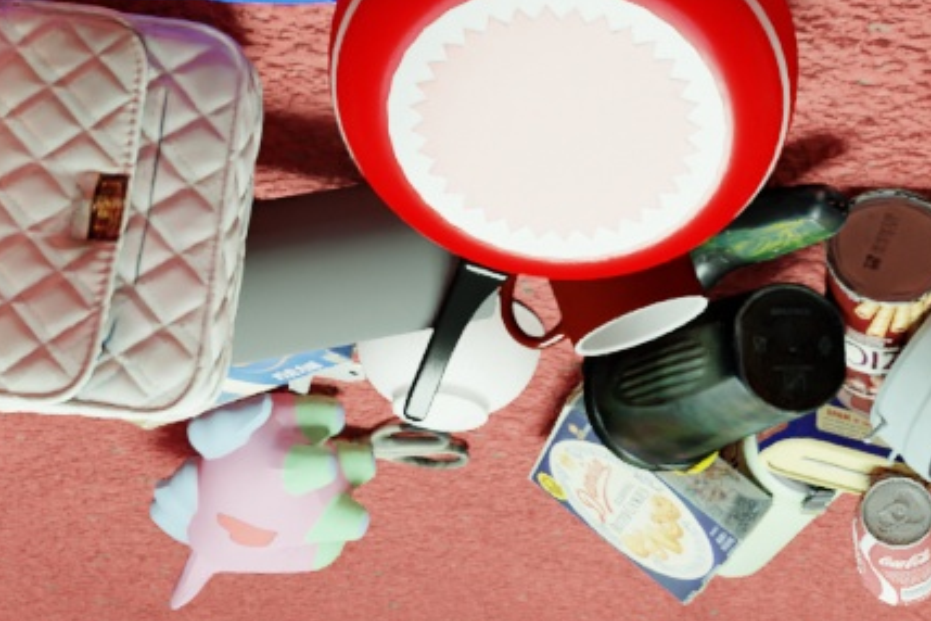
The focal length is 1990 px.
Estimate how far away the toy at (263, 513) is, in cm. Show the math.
Opposite edges: (152, 521), (375, 458)
Real span across the line of sight: about 16.2 cm
Apparent span = sqrt((375 - 152)^2 + (521 - 458)^2) = 232 px
Distance = focal length * real span / apparent span = 1990 * 16.2 / 232 = 139.0 cm
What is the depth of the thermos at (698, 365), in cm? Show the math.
Opposite edges: (594, 432), (842, 318)
Real span across the line of sight: about 15.6 cm
Apparent span = sqrt((842 - 594)^2 + (432 - 318)^2) = 273 px
Distance = focal length * real span / apparent span = 1990 * 15.6 / 273 = 113.7 cm
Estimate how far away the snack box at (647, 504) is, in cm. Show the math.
Opposite edges: (557, 416), (730, 555)
Real span across the line of sight: about 14.8 cm
Apparent span = sqrt((730 - 557)^2 + (555 - 416)^2) = 222 px
Distance = focal length * real span / apparent span = 1990 * 14.8 / 222 = 132.7 cm
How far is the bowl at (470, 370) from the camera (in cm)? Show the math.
Opposite edges: (368, 383), (541, 321)
Real span across the line of sight: about 11.3 cm
Apparent span = sqrt((541 - 368)^2 + (383 - 321)^2) = 184 px
Distance = focal length * real span / apparent span = 1990 * 11.3 / 184 = 122.2 cm
